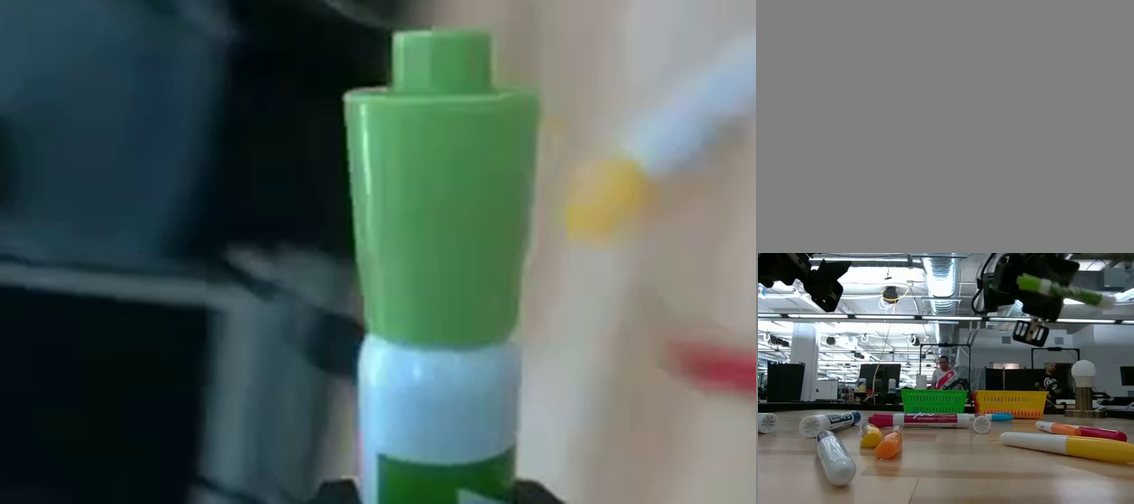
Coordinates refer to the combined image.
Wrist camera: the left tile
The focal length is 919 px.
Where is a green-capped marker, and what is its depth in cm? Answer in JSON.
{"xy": [441, 215], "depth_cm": 8.1}
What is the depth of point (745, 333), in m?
0.261
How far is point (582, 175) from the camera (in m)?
0.315
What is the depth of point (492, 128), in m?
0.080
